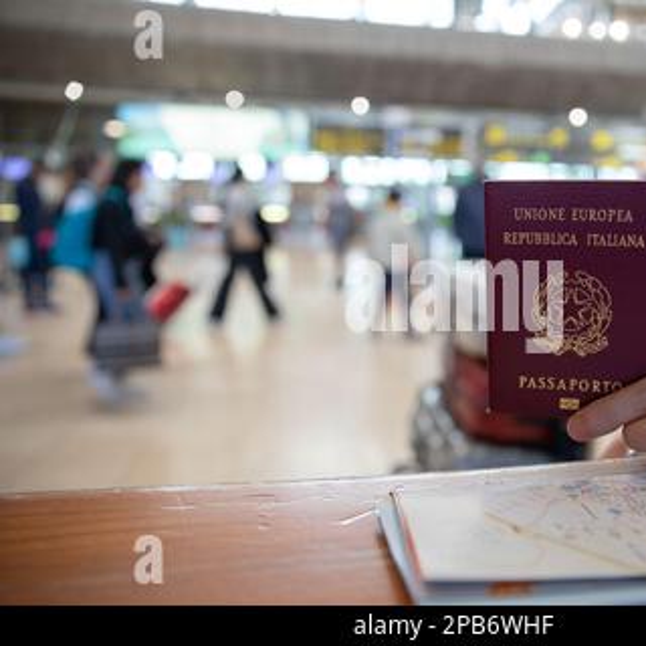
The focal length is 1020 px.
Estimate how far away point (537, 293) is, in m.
0.536
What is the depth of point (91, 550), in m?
0.449
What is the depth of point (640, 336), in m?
0.531
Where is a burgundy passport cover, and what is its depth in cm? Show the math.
Pixel: (584, 291)
Edges: (548, 416), (594, 182)
Apparent span = sqrt((594 - 548)**2 + (416 - 182)**2) = 238 px
Physical span ~ 12.4 cm
Distance from the camera = focal length * physical span / apparent span = 1020 * 12.4 / 238 = 53.1 cm
